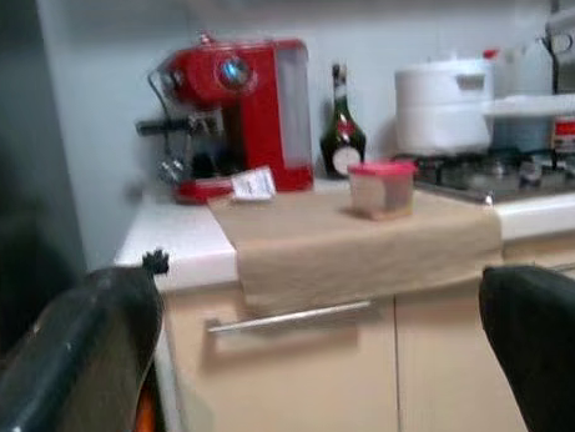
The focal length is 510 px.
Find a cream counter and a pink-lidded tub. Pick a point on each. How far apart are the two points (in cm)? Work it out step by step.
Cream counter: pixel (351, 242), depth ≈ 60.4 cm
Pink-lidded tub: pixel (379, 187), depth ≈ 64.7 cm
Gap in the image plane ≈ 8.1 cm
Depth gap = 64.7 - 60.4 = 4.3 cm
Straight-line distance = √(gap in the image plane² + depth gap²) = √(8.1² + 4.3²) = 9.2 cm
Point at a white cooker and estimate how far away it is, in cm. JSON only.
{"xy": [445, 105], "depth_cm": 93.4}
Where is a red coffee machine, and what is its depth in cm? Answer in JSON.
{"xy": [232, 110], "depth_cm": 92.0}
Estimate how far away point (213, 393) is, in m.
0.62
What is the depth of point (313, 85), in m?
1.15
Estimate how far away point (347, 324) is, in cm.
64.0
